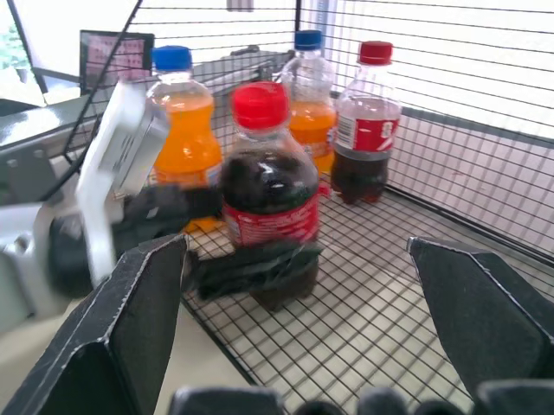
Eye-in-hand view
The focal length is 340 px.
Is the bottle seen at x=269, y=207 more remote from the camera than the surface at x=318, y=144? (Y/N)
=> N
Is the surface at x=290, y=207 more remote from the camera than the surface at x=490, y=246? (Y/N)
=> N
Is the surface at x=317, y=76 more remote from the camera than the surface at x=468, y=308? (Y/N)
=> Y
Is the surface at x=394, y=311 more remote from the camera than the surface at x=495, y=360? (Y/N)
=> Y
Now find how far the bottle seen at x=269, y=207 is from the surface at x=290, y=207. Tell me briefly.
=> 1.2 centimetres
